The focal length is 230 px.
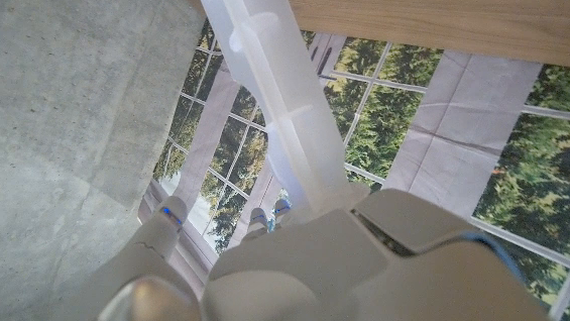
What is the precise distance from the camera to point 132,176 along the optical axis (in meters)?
1.007

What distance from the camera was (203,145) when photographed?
861mm

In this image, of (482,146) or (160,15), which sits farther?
(160,15)

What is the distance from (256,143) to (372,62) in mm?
377

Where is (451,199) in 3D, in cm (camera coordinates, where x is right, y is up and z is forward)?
(30.4, -6.6, 42.3)

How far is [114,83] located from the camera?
855 mm

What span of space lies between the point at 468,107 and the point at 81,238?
1389mm

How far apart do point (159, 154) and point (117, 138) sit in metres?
0.175

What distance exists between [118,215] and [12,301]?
1.456 feet

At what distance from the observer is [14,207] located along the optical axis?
74.9cm

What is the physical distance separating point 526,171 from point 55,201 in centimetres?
135.7

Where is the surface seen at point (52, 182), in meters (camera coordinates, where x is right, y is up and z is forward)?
(-0.865, -0.075, 0.806)

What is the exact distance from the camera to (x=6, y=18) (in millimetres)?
628

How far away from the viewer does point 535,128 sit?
1.291 ft

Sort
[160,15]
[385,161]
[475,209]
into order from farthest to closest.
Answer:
[160,15] → [385,161] → [475,209]

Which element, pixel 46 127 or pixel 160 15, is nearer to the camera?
pixel 46 127

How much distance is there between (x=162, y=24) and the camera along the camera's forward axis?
91.7cm

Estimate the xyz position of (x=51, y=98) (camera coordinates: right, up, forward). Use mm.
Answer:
(-786, 191, 738)

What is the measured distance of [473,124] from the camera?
43.7 cm

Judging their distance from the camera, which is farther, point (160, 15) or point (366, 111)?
point (160, 15)

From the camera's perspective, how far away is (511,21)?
14.59 inches

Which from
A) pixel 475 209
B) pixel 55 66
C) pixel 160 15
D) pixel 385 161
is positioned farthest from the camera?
pixel 160 15

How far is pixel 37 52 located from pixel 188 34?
19.86 inches
